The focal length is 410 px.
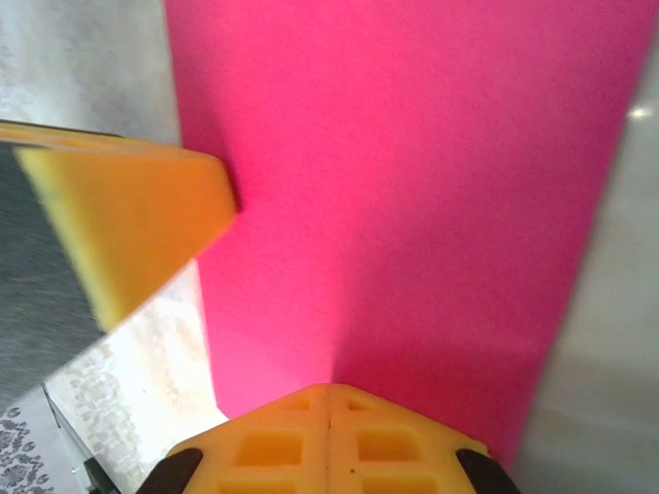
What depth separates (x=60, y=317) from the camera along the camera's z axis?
62mm

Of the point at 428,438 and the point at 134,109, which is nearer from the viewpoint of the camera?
the point at 428,438

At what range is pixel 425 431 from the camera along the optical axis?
0.069m

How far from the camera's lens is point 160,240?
7.1 centimetres

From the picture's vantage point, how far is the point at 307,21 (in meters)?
0.067

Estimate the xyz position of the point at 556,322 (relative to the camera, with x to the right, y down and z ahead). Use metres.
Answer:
(0.030, 0.010, 0.054)

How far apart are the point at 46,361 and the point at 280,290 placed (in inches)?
1.84

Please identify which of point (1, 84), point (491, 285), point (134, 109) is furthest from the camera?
point (1, 84)

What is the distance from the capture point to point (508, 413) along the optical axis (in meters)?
0.063

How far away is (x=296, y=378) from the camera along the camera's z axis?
10.1 cm

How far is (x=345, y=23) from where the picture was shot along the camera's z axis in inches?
2.45

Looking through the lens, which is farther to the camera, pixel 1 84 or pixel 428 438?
pixel 1 84

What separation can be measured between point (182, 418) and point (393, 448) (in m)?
0.129

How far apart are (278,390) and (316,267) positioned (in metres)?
0.043

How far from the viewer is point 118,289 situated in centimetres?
6.4

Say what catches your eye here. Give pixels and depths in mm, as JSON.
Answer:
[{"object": "pink sheet", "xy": [412, 185], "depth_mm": 64}]

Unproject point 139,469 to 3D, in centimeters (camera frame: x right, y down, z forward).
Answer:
(-12.6, 14.4, 26.5)
